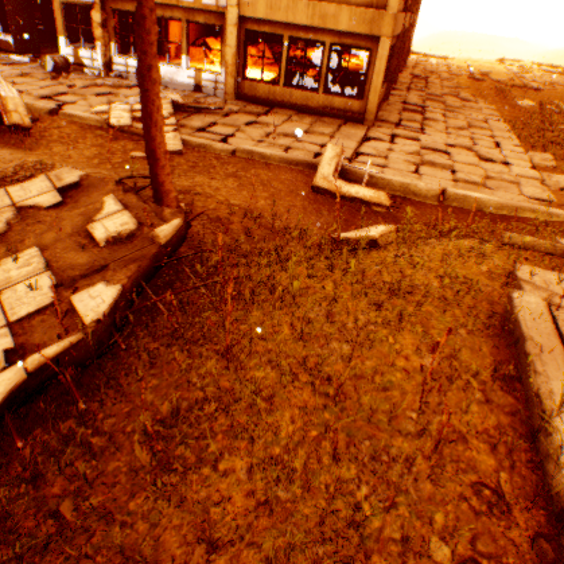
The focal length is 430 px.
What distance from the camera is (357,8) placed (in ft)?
40.2

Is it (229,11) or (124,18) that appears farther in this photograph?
(124,18)

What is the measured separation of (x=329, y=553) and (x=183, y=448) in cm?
130

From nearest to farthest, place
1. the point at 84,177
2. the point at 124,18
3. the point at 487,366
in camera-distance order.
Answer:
the point at 487,366
the point at 84,177
the point at 124,18

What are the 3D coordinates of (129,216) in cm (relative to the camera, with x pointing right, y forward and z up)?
(-195, 554, 87)

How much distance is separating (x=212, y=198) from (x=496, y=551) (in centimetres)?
628

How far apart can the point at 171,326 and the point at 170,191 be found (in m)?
2.42

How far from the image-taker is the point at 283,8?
12.8 metres

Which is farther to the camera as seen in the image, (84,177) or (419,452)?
(84,177)

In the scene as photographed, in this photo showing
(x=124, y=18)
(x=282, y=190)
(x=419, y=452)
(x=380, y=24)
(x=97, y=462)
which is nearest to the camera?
(x=419, y=452)

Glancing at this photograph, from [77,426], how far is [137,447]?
110 centimetres

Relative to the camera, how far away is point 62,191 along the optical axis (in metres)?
6.16

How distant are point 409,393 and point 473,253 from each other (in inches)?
131

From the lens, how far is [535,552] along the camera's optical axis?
2.83 meters

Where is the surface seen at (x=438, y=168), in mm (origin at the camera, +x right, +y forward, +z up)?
(4119, 11056, 3005)

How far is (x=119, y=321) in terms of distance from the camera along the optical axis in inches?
179

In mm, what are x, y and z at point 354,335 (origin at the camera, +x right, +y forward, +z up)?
(714, 4240, -511)

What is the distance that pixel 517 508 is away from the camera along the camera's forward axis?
10.1ft

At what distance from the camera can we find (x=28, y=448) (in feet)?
11.7

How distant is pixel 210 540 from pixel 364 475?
111cm

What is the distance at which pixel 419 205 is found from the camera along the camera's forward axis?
9.30m

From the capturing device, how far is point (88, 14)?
66.2 ft
